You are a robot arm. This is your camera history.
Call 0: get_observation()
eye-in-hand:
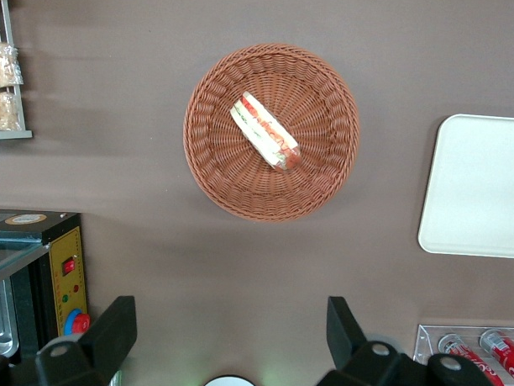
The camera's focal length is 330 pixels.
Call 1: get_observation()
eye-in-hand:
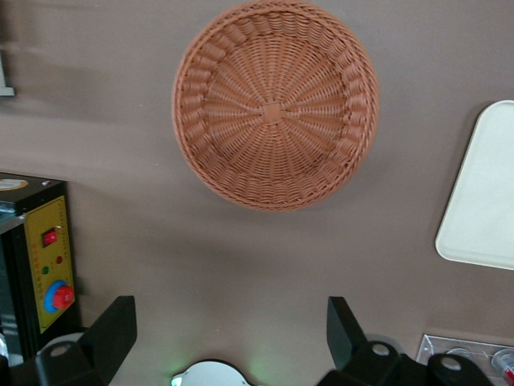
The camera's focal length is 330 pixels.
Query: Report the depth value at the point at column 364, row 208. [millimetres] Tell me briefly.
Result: Somewhere near 547 millimeters.
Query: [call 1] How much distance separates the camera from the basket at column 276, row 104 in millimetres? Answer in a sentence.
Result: It's about 496 millimeters away.
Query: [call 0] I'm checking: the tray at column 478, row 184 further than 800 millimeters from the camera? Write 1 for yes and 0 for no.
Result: 0
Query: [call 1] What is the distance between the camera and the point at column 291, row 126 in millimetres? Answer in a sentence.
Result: The camera is 504 millimeters from the point at column 291, row 126.
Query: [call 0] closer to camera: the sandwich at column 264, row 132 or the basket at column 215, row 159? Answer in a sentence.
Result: The sandwich is closest.
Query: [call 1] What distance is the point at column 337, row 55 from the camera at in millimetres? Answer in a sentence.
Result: That's 452 millimeters.
